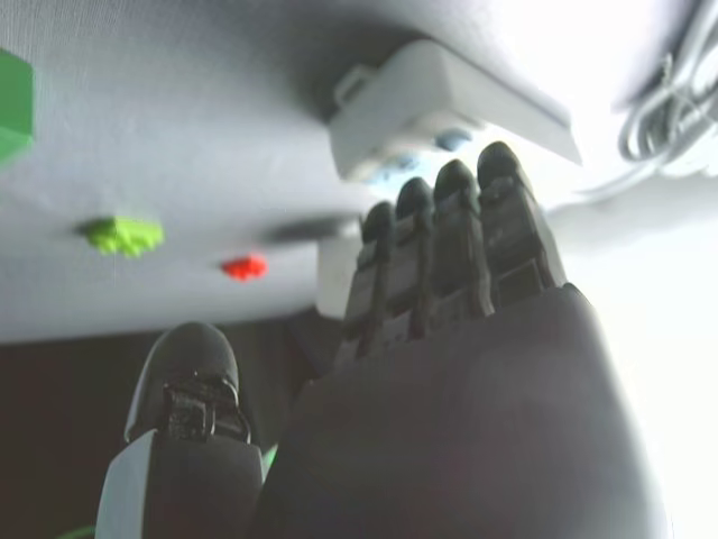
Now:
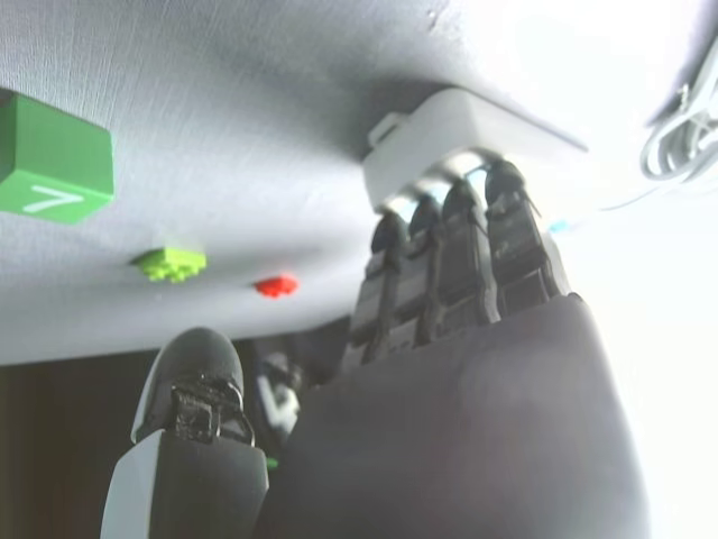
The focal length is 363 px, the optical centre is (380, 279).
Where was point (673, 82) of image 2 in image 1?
[655, 51]
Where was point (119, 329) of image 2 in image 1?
[75, 311]
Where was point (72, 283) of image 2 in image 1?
[13, 254]
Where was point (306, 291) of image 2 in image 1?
[276, 273]
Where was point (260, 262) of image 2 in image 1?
[224, 238]
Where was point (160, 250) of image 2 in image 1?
[110, 219]
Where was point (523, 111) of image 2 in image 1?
[500, 75]
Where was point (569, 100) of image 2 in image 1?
[548, 65]
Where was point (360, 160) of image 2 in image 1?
[325, 120]
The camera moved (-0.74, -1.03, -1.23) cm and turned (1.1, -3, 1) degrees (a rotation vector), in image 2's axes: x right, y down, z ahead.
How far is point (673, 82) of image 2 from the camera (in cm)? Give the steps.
Match in image 1: (655, 51)
Lens distortion: small
Corrected for the turn = (655, 51) rotated by (-1.1, 3, -1) degrees = (678, 46)
Parallax in y = 46 - 82 = -36 px
Pixels from centre = 46 - 279 = -233 px
Depth = (focal length * move down - pixels from centre * move ahead) / parallax = (363 * (-1.03) - (-233) * (-1.23)) / (-36) = (-373.89 - 286.59) / (-36) = -660.48 / (-36) = 18.3 cm
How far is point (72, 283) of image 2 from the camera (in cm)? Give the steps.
Match in image 1: (13, 254)
Lens distortion: too large to triangulate
Depth by eye ≈ 25.6 cm
